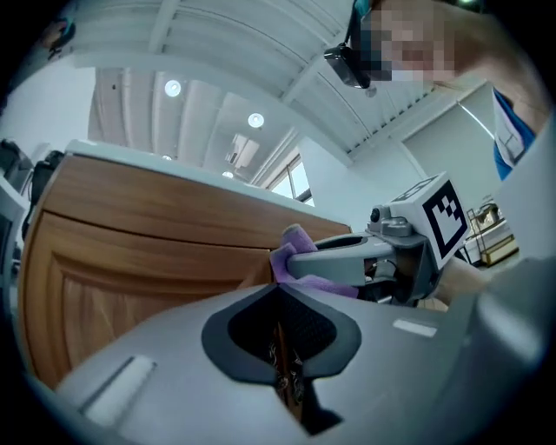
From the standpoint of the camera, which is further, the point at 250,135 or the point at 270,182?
the point at 270,182

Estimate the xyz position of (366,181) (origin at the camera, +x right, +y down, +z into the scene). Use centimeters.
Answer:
(187.8, -81.2, 242.0)

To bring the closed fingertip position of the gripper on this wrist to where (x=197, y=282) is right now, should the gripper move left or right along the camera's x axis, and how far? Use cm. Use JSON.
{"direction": "left", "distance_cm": 8.4}

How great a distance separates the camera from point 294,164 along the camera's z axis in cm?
505.4

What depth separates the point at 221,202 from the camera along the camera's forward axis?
0.516 feet

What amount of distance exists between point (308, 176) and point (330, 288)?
409.8 centimetres

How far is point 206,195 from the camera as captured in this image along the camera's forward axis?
14.8 centimetres

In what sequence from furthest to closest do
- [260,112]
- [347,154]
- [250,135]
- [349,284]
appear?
[250,135] > [260,112] > [347,154] > [349,284]

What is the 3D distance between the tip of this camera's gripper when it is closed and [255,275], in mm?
50

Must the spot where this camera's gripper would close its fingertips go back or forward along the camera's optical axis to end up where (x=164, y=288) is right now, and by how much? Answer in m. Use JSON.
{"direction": "back", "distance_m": 0.023}

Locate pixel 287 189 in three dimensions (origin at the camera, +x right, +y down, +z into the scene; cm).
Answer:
(41.8, -118.0, 513.7)

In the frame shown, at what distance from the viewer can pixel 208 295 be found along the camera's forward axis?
109mm

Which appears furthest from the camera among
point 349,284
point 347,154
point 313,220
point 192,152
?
point 192,152

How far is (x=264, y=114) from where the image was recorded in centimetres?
393.2

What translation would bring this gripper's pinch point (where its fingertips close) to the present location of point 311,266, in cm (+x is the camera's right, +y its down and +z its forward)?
(2.5, -0.8, 1.0)

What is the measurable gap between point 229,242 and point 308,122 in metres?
2.301

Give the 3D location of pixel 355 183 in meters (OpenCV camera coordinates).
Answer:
(1.736, -0.793, 2.614)

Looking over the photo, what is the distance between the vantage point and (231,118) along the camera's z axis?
14.210ft

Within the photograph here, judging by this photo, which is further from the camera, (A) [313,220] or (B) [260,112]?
(B) [260,112]

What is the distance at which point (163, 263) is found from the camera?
0.312 feet

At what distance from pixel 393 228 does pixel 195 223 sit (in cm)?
20.3

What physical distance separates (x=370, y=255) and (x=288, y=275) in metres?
0.081

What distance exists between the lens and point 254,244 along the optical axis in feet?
0.529

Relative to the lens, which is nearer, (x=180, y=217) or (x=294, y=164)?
(x=180, y=217)

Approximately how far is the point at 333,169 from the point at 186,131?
6.241 meters

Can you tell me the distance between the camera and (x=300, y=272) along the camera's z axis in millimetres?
126

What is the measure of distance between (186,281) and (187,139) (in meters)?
7.351
